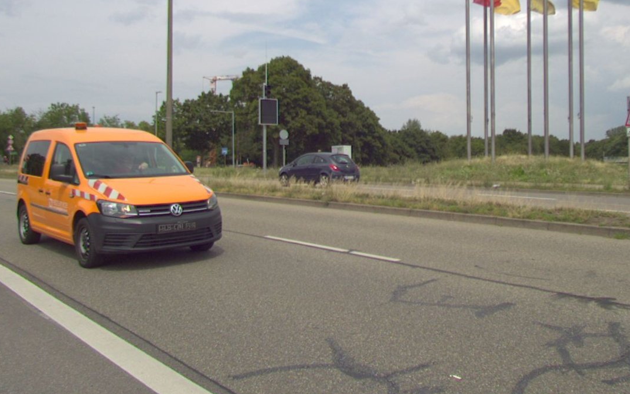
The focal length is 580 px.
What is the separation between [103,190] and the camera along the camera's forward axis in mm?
8394

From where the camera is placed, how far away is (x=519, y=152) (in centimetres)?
4098

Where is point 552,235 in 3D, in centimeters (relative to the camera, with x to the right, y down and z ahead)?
(376, 60, 911)

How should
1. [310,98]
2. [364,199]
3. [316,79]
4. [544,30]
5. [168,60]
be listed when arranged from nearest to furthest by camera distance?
[364,199]
[168,60]
[544,30]
[310,98]
[316,79]

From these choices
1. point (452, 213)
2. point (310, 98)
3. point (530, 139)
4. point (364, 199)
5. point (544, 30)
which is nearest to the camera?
point (452, 213)

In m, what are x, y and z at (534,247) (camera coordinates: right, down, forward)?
(3.12, 0.69, 8.21)

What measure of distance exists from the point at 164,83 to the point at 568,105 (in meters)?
32.7

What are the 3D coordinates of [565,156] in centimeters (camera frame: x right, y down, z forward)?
(1898, -293, 4323)

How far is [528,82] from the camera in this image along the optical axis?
4516 centimetres

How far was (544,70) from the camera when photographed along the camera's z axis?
37.6 meters

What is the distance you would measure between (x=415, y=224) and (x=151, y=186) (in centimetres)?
492

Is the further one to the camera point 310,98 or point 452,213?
point 310,98

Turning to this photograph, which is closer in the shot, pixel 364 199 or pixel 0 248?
pixel 0 248

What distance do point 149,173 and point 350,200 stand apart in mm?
5429

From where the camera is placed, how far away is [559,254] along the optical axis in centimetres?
765

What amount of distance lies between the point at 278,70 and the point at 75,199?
178ft

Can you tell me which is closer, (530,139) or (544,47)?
(544,47)

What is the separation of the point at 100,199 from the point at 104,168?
2101 millimetres

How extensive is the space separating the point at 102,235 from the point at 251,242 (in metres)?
2.38

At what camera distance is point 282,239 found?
968 centimetres

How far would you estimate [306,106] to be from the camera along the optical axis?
60624 mm

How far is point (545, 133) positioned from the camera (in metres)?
37.8

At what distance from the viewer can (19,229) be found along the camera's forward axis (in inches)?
375
